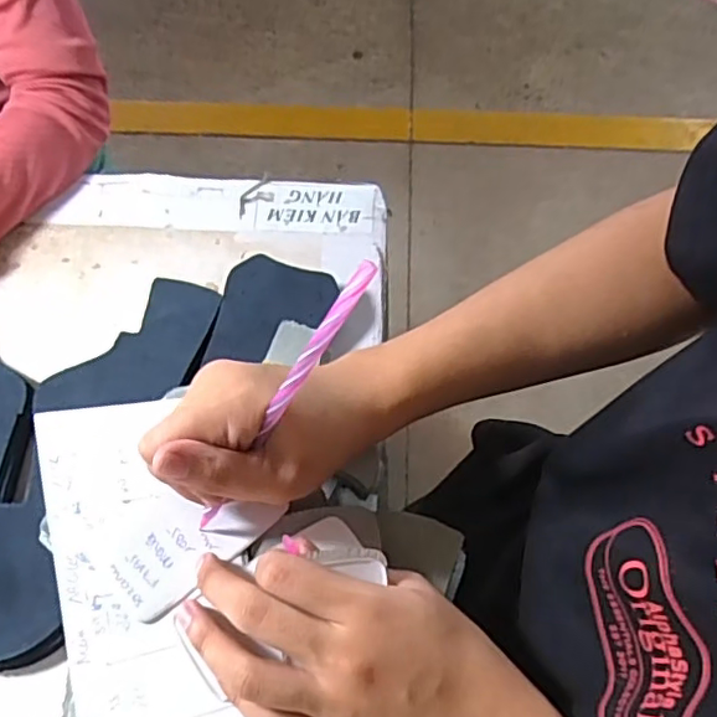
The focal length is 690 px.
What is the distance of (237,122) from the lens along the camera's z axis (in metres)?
1.882

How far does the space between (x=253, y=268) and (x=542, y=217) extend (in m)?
1.305

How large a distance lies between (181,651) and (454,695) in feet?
0.424

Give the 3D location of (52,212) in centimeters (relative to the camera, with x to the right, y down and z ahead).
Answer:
(-27.7, -13.0, 61.3)

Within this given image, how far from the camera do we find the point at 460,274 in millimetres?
1690

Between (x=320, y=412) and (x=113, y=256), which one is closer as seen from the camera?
(x=320, y=412)

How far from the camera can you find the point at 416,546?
384 mm

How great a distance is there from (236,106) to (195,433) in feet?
5.768

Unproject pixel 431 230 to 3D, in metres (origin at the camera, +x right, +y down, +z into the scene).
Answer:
(0.167, -0.307, 1.735)

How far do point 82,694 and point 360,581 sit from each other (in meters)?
0.138

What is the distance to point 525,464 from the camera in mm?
498

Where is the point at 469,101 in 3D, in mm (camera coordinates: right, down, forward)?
(279, -667, 1900)

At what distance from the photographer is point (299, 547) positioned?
335 mm

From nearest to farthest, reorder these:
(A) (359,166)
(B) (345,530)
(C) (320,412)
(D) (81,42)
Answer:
1. (C) (320,412)
2. (B) (345,530)
3. (D) (81,42)
4. (A) (359,166)

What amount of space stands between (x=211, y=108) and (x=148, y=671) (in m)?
1.801

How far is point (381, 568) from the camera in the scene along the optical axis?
33.3 centimetres

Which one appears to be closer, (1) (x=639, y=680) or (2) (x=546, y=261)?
(1) (x=639, y=680)

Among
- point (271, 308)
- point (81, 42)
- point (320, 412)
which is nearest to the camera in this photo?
point (320, 412)

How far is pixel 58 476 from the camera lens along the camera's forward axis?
342 mm

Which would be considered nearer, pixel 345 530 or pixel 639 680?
pixel 639 680

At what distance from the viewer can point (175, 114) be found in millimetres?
1875

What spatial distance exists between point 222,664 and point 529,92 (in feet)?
6.249

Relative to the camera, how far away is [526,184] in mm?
1777
